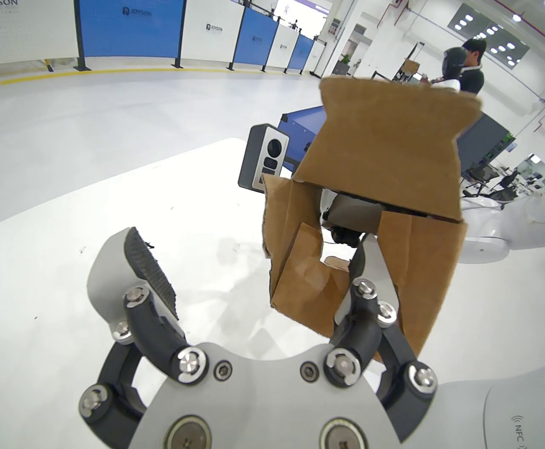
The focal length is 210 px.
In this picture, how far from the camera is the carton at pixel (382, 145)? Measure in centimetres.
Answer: 7.7 cm.
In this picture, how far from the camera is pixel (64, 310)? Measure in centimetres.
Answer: 26.3 cm.
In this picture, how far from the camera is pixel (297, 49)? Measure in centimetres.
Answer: 480.8 cm.
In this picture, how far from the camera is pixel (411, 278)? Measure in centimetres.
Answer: 9.1 cm.
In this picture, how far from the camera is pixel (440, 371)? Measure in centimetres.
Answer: 125.6 cm.
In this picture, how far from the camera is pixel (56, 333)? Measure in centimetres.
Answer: 24.4 cm.
